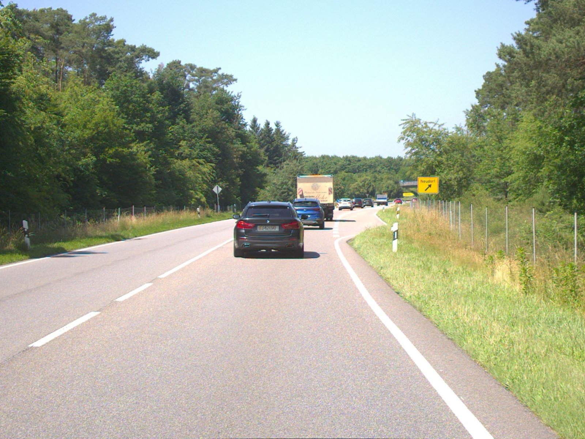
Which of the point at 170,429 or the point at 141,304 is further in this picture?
the point at 141,304

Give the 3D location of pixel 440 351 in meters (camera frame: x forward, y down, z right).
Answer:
(12.81, 1.33, 1.51)

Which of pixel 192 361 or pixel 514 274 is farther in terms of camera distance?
pixel 514 274

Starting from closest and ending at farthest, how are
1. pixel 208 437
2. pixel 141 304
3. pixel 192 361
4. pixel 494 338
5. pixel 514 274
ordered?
pixel 208 437 < pixel 192 361 < pixel 494 338 < pixel 141 304 < pixel 514 274

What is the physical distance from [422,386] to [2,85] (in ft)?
120

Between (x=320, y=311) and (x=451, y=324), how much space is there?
8.98 feet

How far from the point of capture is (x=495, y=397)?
984 centimetres

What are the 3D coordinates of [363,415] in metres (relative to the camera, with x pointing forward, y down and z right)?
(8.90, 1.38, 0.51)

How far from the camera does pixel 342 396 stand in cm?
981

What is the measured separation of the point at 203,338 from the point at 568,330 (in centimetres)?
396

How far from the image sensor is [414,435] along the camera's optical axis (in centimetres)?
829

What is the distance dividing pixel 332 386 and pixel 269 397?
2.51ft

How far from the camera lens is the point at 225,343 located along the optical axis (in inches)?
525

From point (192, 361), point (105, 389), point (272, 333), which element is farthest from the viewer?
point (272, 333)

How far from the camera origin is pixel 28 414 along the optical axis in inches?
349

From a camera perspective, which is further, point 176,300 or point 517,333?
point 176,300

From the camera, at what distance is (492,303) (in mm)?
17539

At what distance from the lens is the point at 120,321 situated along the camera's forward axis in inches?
615

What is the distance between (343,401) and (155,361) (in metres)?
2.82

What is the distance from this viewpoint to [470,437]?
26.6 ft

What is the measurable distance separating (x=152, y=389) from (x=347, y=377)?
174 cm

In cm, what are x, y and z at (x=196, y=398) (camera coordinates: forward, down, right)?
(970, 137, -74)

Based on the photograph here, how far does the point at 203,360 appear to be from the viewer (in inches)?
471
